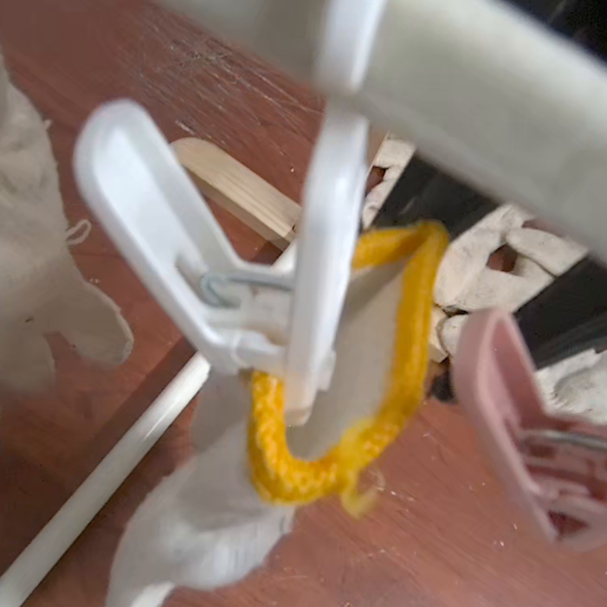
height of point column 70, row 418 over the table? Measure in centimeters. 0.0 cm
